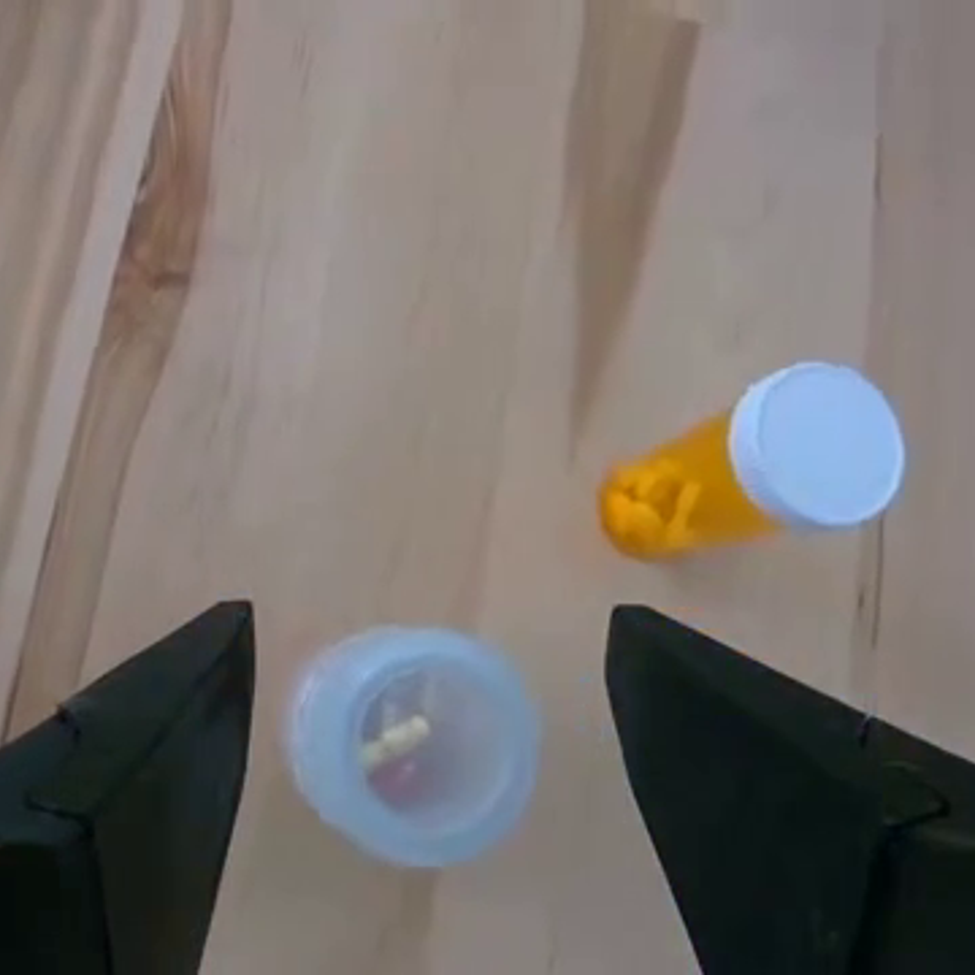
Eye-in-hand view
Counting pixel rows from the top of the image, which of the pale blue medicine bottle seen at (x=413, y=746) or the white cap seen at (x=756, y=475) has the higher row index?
The pale blue medicine bottle.
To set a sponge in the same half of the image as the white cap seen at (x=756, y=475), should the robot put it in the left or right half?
Right.
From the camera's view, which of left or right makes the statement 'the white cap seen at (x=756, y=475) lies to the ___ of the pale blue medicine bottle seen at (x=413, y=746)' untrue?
Left.
